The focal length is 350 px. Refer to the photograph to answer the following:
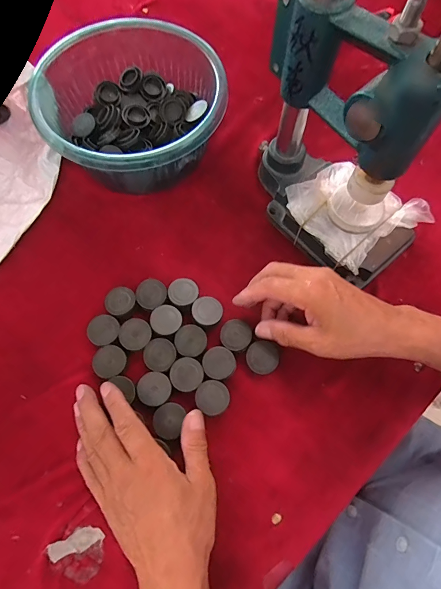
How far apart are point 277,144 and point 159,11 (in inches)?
14.43

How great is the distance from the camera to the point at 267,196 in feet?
1.438

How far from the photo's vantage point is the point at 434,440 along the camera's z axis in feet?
1.474

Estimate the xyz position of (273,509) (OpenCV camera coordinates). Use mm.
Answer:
(49, 196, 322)

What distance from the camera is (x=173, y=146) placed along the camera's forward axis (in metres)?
0.367

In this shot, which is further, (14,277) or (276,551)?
(14,277)

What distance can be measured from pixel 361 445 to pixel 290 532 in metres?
0.103

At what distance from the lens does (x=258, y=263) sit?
41.2cm

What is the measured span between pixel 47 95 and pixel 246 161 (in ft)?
0.812

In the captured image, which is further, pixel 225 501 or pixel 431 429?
pixel 431 429

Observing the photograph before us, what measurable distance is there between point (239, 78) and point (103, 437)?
50.2 centimetres

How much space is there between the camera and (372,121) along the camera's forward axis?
0.271 metres

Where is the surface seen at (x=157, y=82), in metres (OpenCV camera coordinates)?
(-0.081, -0.273, 0.453)

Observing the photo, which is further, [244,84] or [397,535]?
[244,84]

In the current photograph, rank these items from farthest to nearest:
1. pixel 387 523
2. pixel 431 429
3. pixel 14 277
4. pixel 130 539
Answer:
pixel 431 429, pixel 14 277, pixel 387 523, pixel 130 539

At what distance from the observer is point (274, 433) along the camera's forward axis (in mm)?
342

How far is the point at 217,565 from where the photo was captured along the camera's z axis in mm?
298

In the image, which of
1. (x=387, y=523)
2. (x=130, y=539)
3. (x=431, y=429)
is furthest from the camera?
(x=431, y=429)

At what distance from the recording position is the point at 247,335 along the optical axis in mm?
363

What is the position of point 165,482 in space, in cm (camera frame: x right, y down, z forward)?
(-4.4, 15.1, 28.4)

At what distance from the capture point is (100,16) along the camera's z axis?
0.584 m

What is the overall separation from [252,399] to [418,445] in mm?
245

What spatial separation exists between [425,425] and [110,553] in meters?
0.409
